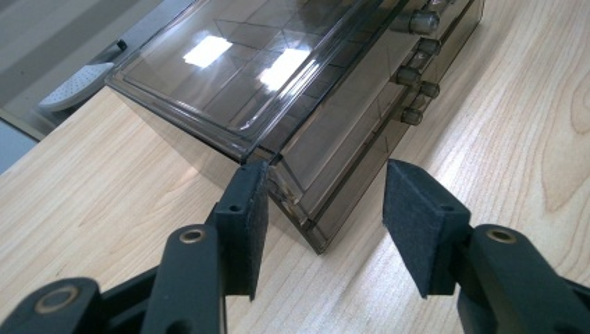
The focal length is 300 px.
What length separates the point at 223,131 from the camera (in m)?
0.11

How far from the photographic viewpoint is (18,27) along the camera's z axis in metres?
0.97

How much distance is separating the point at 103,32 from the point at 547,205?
1.40 metres

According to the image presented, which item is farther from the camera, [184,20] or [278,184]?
[184,20]

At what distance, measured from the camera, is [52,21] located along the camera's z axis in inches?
40.16

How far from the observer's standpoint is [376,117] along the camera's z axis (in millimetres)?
169

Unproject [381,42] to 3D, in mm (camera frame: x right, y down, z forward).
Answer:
(38, -54, 131)

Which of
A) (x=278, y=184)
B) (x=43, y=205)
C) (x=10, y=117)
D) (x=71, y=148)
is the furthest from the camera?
(x=10, y=117)

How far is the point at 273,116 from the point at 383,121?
0.09 metres

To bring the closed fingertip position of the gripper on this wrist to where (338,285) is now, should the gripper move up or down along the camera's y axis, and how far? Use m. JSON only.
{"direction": "down", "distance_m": 0.060}

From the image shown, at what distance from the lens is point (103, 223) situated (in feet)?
0.84

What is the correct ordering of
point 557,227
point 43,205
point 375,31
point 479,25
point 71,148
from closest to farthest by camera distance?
1. point 375,31
2. point 557,227
3. point 479,25
4. point 43,205
5. point 71,148

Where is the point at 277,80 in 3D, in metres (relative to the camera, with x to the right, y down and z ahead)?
(-0.007, -0.035, 0.122)

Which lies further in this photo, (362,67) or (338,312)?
(338,312)

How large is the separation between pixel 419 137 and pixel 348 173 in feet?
0.23

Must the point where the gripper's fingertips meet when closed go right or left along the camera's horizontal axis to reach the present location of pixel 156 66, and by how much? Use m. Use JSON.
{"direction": "left", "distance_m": 0.084}

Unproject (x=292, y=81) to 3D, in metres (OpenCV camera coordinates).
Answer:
(-0.001, -0.033, 0.115)

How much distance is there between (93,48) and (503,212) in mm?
1386

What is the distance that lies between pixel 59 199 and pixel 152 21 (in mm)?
1915

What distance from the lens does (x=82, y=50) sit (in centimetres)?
111.1

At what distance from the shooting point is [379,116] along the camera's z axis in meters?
0.17

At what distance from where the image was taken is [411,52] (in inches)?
6.60

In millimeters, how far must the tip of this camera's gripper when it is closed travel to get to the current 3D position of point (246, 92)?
49

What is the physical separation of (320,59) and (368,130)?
69 millimetres

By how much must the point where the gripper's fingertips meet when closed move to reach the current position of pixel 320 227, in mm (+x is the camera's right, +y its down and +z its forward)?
(4, 26, 53)

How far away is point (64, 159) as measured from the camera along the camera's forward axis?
328 millimetres
